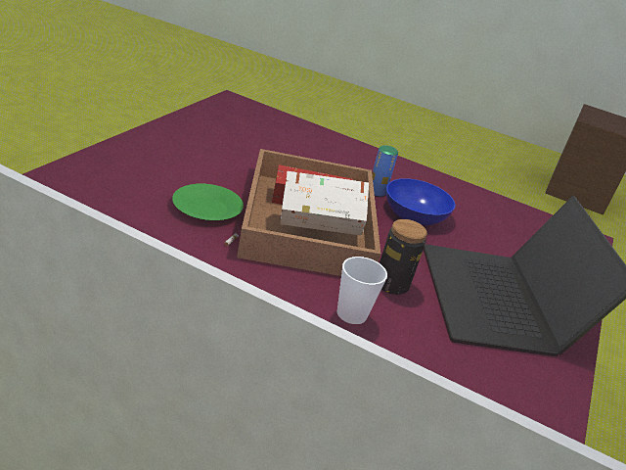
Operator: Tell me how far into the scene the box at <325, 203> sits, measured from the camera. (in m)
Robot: 1.41
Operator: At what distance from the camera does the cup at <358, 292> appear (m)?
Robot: 1.21
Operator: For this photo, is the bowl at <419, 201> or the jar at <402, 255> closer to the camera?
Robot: jar
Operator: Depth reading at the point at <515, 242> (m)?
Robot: 1.68
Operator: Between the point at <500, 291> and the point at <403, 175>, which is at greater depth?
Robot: point at <403, 175>
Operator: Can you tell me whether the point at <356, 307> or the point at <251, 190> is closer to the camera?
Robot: point at <356, 307>
